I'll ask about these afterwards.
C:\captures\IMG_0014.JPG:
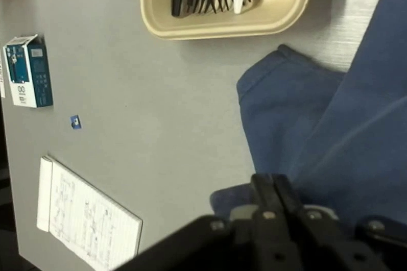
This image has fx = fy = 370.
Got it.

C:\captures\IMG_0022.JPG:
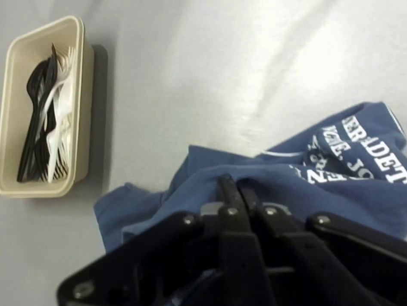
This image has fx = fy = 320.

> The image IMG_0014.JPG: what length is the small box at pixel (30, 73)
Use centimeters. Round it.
10 cm
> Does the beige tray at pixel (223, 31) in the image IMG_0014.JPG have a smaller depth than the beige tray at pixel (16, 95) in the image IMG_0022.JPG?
yes
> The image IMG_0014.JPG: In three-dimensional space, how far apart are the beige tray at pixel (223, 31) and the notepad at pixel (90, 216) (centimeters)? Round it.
35 cm
